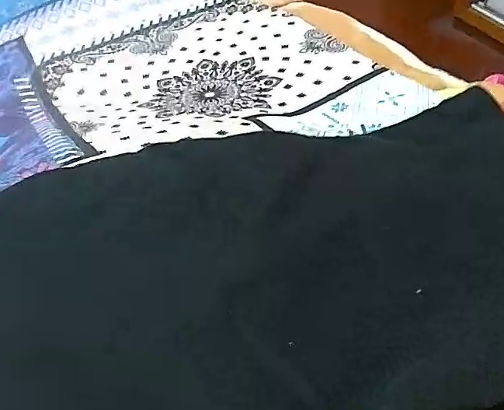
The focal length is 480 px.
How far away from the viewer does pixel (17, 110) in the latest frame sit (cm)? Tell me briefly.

It's roughly 37.6 cm from the lens.

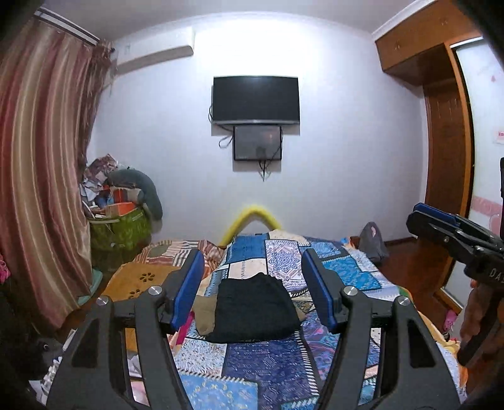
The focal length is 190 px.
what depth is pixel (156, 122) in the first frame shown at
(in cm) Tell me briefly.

Roughly 31.3 cm.

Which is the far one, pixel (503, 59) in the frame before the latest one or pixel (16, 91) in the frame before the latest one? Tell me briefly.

That would be pixel (503, 59) in the frame before the latest one.

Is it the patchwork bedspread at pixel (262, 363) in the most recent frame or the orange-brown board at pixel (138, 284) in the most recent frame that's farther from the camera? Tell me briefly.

Looks like the orange-brown board.

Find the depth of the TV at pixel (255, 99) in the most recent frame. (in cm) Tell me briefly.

Maybe 143.4 cm.

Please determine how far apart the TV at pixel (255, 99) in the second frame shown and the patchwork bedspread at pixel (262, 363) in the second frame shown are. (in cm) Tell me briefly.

Approximately 165.0 cm.

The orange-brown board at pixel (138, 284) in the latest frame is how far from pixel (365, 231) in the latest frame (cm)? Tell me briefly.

About 196.6 cm, straight-line.

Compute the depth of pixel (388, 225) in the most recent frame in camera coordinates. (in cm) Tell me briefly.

Its depth is about 184.7 cm.

